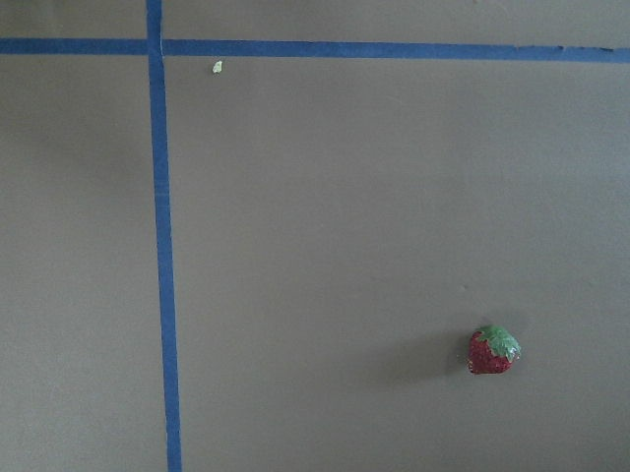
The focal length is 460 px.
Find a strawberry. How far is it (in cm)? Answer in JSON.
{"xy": [493, 348], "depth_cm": 30.1}
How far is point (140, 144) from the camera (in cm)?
29.4
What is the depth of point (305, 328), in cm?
31.8
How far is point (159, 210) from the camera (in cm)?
30.0
